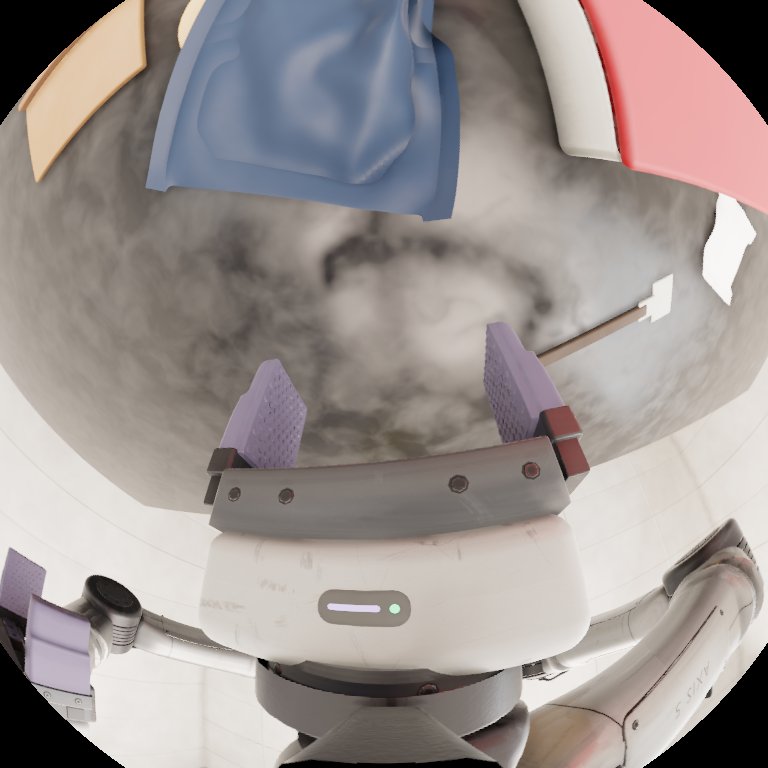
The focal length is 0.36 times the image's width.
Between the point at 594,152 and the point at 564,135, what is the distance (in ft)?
0.09

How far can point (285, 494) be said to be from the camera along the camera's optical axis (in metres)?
0.07

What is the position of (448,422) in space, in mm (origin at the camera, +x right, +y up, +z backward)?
(68, -40, -286)

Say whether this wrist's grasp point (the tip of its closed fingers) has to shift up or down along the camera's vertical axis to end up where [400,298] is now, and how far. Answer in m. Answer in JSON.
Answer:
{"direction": "up", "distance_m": 0.054}

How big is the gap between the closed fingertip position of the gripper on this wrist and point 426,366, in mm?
108

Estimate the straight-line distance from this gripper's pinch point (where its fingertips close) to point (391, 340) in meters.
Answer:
0.09

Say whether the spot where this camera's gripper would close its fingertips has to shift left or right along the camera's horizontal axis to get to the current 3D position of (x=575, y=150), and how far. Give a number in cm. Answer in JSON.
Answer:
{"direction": "right", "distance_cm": 11.2}

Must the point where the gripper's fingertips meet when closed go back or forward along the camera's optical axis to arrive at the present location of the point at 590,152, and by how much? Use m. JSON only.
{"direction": "back", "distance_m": 0.047}

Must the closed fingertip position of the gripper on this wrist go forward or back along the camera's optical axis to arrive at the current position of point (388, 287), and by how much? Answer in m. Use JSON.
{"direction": "forward", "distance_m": 0.052}

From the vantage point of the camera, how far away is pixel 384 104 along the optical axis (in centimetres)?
8.6

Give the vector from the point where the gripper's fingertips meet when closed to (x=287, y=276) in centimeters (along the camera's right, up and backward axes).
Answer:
(-6.7, 6.8, -4.3)

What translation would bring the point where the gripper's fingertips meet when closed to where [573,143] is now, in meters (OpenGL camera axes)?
(0.110, 0.134, 0.040)

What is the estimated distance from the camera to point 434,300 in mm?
191

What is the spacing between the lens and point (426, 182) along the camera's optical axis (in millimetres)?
123

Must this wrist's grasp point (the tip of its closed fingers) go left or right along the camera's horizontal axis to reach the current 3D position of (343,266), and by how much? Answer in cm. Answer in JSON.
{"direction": "left", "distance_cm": 2.7}

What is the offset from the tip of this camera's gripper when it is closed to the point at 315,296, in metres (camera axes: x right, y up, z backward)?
(-0.049, 0.056, -0.055)

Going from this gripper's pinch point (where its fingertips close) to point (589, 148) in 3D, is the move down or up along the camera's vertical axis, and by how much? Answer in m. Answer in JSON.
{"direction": "up", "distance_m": 0.122}

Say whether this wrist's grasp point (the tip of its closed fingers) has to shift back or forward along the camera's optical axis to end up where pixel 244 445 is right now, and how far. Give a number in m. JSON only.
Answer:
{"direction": "back", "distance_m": 0.041}
